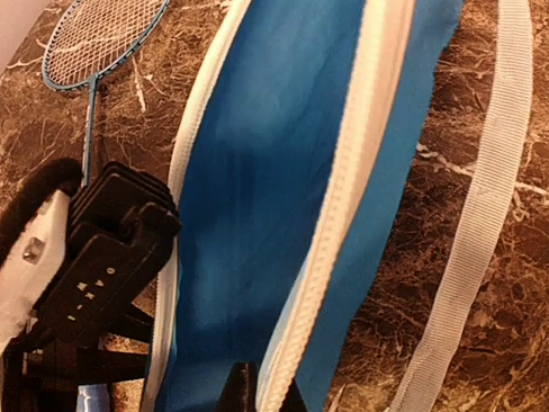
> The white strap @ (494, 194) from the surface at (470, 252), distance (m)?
0.041 meters
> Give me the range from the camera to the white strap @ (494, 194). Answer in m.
0.218 meters
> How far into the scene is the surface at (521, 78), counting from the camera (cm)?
23.3 centimeters
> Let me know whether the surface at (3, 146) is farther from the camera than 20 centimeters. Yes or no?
Yes
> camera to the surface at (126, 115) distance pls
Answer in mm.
341 millimeters
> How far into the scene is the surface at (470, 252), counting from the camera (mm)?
213 millimeters
